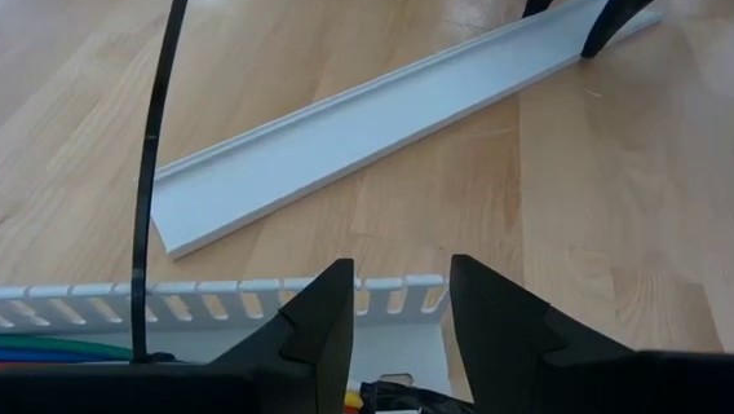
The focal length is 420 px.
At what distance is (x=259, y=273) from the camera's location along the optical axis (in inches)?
7.64

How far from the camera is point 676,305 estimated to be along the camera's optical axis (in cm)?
19.5

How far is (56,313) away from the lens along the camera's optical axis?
152 millimetres

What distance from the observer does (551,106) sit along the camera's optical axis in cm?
27.1

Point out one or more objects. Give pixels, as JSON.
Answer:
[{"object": "cables", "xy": [18, 355]}, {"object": "thin black ziptie", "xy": [151, 164]}]

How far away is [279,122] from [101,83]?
0.124m

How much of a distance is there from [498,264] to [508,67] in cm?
15.6

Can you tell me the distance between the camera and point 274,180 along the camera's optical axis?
226 millimetres

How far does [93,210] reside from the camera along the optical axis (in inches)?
8.28

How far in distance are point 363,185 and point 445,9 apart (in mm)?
189

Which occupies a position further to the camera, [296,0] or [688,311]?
[296,0]

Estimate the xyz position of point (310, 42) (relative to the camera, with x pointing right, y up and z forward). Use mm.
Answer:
(-40, 118, 299)

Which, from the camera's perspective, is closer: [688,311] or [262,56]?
[688,311]

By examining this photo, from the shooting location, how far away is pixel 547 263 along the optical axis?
0.205 m

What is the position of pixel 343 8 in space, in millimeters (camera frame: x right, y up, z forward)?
(-19, 155, 325)

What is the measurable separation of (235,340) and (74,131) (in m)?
0.170

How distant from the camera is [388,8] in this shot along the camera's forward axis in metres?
0.328

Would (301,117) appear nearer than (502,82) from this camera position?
Yes
